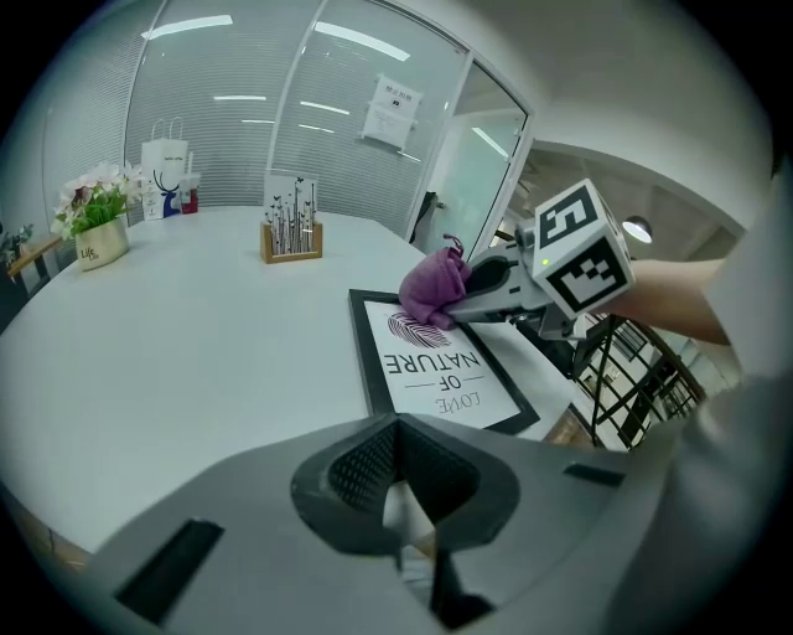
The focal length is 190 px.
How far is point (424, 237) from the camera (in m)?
2.563
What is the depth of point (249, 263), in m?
0.240
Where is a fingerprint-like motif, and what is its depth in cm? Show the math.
Position in the image: (420, 328)
Opposite edges: (388, 317), (444, 346)
Size in pixels = sqrt((444 - 388)**2 + (346 - 317)**2) = 63 px
Real size ~ 7.1 cm
Distance = focal length * real size / size in pixels = 190 * 7.1 / 63 = 21.4 cm
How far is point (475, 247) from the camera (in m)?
1.860
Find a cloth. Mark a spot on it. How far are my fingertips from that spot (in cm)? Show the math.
Where the fingertips would meet: pixel (408, 404), depth ~ 11.0 cm
Cloth: pixel (433, 285), depth ~ 20.7 cm
Ahead = object depth - fingertip depth = 20.7 - 11.0 = 9.7 cm
Right of the fingertips ~ 3.5 cm
Down from the fingertips ~ -9.1 cm
Straight-line distance = sqrt(ahead**2 + right**2 + down**2) = sqrt(9.7**2 + 3.5**2 + (-9.1)**2) = 13.8 cm
